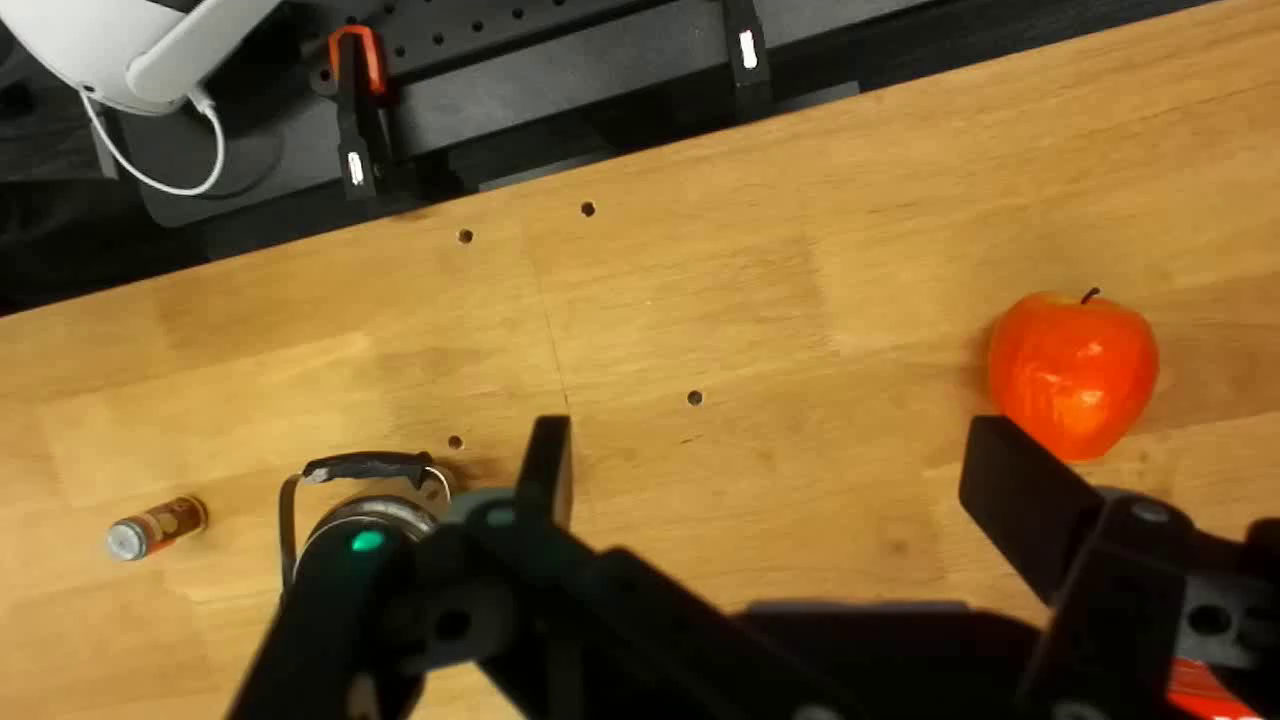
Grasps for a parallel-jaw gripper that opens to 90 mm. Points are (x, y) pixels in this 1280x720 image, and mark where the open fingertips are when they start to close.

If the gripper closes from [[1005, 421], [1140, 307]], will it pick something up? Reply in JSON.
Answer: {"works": true}

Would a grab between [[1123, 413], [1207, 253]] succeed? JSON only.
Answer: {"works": false, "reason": "finger_hits_object"}

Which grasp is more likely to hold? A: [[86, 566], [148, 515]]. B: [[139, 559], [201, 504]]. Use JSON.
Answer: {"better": "B", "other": "finger_hits_object"}

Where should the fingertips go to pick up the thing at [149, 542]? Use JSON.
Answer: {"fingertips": [[150, 492], [180, 557]]}

